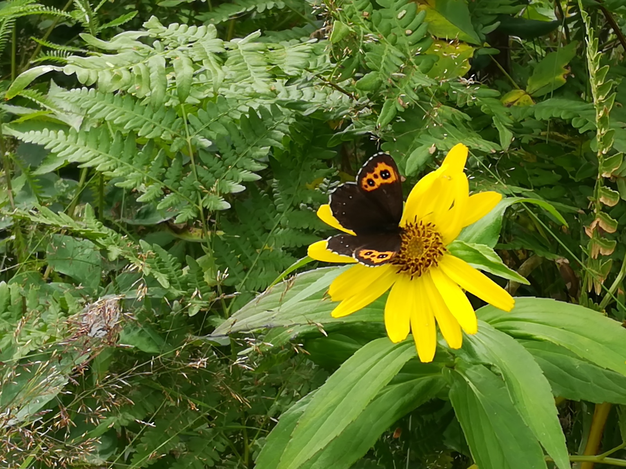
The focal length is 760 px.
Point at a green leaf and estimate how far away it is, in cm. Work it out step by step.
Pixel: (295, 305)
Edge pixels: (211, 334), (379, 301)
Span in the image = √((379 − 211)² + (334 − 301)²) = 171 px
Real span ≈ 6.4 cm
Distance from the camera = focal length × real span ÷ span in the image = 760 × 6.4 ÷ 171 = 28.4 cm
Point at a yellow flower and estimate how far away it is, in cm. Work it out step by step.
Pixel: (423, 264)
Edge pixels: (389, 337), (466, 147)
Span in the image = √((466 − 389)² + (337 − 147)²) = 205 px
Real span ≈ 6.9 cm
Distance from the camera = focal length × real span ÷ span in the image = 760 × 6.9 ÷ 205 = 25.6 cm
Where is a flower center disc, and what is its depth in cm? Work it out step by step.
Pixel: (419, 249)
Edge pixels: (407, 272), (431, 223)
Span in the image = √((431 − 407)² + (272 − 223)²) = 55 px
Real span ≈ 1.9 cm
Distance from the camera = focal length × real span ÷ span in the image = 760 × 1.9 ÷ 55 = 26.3 cm
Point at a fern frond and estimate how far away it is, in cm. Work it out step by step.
Pixel: (126, 113)
Edge pixels: (59, 94), (180, 131)
Span in the image = √((180 − 59)² + (131 − 94)²) = 127 px
Real span ≈ 5.4 cm
Distance from the camera = focal length × real span ÷ span in the image = 760 × 5.4 ÷ 127 = 32.3 cm
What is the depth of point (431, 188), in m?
0.253
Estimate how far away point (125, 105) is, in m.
0.331
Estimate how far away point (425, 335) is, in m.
0.253
